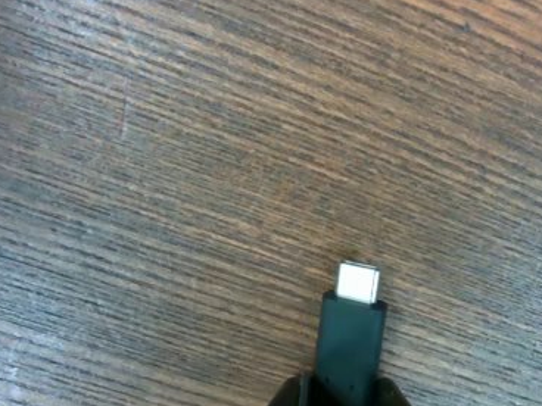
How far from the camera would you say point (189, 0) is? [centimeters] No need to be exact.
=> 9
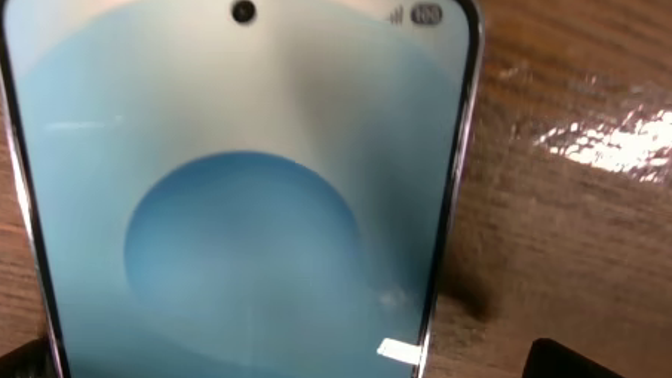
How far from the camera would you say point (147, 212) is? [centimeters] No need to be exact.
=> 8
